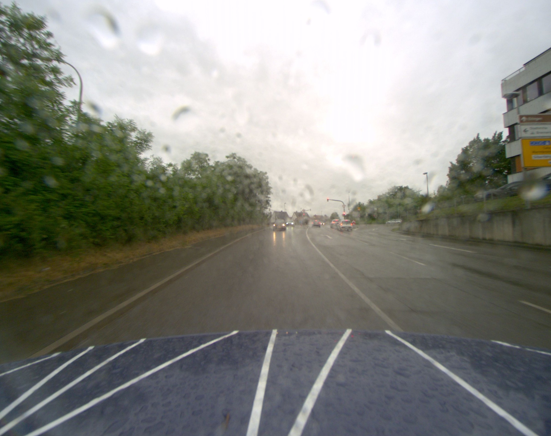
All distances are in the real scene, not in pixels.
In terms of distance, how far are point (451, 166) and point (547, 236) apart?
2389 centimetres

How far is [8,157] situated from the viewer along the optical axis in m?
5.01

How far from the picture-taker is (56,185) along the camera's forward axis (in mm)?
5563

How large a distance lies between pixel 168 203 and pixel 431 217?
20493mm

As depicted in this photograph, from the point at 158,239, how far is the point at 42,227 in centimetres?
548

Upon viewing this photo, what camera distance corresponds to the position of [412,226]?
22.0 meters

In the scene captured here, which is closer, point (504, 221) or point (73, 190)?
point (73, 190)

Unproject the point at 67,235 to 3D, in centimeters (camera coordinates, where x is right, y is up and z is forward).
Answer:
(-546, -45, 573)

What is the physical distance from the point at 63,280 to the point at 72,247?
5.26 ft

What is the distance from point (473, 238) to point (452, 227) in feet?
7.07

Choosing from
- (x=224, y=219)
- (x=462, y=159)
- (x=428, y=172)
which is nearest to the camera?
(x=224, y=219)

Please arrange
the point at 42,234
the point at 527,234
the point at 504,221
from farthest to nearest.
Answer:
the point at 504,221
the point at 527,234
the point at 42,234

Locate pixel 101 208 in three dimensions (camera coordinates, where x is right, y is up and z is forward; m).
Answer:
(-5.41, 0.29, 6.80)

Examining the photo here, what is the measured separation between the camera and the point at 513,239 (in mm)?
11503

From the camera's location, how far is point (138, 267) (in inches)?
282

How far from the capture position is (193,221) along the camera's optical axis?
49.8 ft

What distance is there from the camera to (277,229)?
3093 cm

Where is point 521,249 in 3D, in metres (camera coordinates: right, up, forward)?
(11.74, -1.50, 10.53)

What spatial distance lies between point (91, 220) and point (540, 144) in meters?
19.8

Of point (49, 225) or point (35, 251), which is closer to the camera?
point (35, 251)

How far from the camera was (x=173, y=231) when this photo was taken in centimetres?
1210

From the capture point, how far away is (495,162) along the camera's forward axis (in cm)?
2748

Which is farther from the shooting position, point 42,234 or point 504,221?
point 504,221
